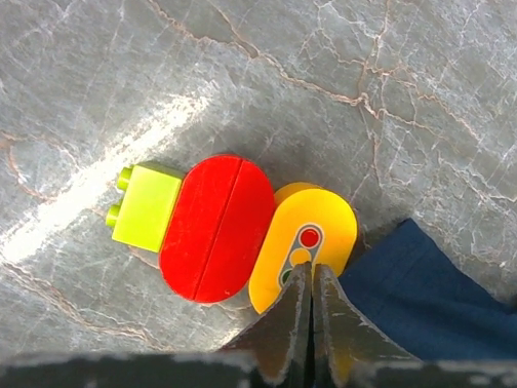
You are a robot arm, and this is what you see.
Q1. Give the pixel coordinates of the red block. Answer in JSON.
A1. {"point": [216, 231]}

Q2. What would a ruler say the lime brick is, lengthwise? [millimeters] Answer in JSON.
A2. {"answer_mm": 34}

